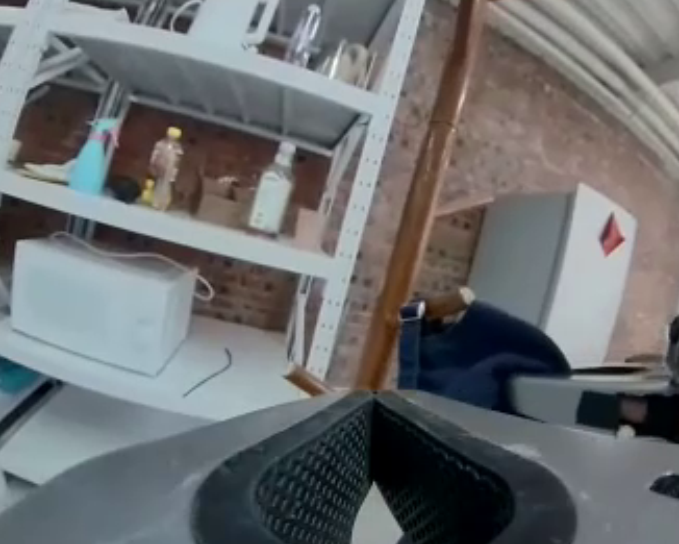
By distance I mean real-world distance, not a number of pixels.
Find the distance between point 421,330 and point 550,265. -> Close to 107.3 cm.
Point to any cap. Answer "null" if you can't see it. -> 503,351
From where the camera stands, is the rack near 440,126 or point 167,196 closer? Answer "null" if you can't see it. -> The closer one is the rack near 440,126.
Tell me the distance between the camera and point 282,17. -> Roughly 98.3 cm from the viewpoint.
